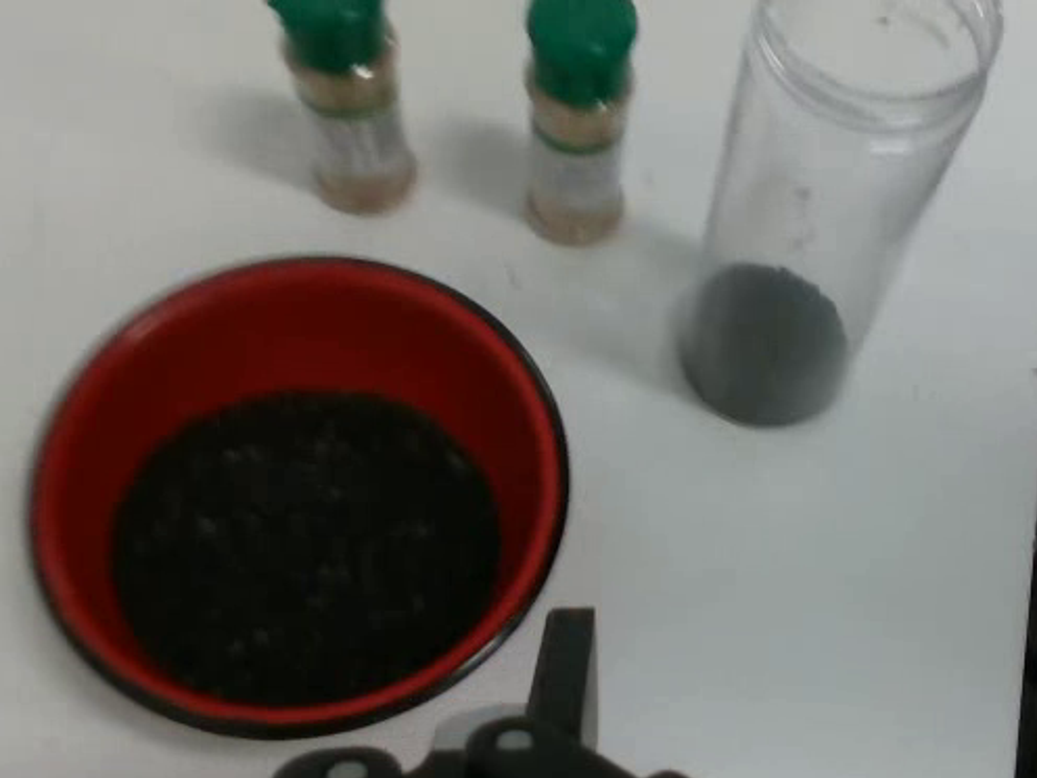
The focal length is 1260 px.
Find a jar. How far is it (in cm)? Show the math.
Location: (816, 208)
Opposite edges: (717, 178), (915, 223)
Size in the image = sqrt((915 - 717)^2 + (223 - 178)^2) = 203 px
Actual size: about 5.8 cm
Distance from the camera = focal length * actual size / size in the image = 1260 * 5.8 / 203 = 36.0 cm
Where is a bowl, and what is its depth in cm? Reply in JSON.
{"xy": [293, 490], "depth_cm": 39.3}
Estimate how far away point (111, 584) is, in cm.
38.2
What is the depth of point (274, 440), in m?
0.41
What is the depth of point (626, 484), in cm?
45.1
